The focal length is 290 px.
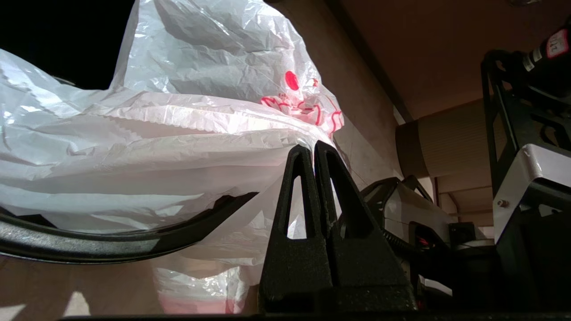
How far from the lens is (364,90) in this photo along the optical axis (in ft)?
3.402

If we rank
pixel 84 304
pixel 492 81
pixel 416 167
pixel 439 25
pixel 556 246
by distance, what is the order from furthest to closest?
1. pixel 416 167
2. pixel 439 25
3. pixel 492 81
4. pixel 84 304
5. pixel 556 246

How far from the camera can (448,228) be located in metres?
0.641

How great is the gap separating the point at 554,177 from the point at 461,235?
332mm

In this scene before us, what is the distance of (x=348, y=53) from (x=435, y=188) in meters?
0.844

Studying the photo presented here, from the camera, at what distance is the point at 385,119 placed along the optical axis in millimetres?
1120

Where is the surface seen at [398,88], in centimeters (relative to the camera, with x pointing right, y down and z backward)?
(44.9, -29.7, -114.9)

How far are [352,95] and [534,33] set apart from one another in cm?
54.8

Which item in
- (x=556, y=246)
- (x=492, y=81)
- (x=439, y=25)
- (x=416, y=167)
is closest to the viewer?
(x=556, y=246)

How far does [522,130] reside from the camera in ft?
1.245

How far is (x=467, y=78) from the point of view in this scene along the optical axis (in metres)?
1.030

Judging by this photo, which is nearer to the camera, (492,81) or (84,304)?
(84,304)

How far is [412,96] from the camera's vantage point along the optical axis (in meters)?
1.159

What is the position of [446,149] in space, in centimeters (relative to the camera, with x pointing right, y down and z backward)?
(57.5, -5.1, -103.2)

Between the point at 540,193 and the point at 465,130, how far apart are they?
0.751m

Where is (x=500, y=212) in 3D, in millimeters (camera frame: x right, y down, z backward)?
(266, 60, -356)

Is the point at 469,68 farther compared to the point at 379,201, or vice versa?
the point at 469,68

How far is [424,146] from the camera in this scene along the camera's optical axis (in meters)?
1.073

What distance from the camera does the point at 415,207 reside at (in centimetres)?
53.3

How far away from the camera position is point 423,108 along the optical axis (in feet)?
3.927

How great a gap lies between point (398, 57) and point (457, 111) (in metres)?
0.287

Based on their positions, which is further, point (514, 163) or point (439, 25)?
point (439, 25)

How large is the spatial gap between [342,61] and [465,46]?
398mm
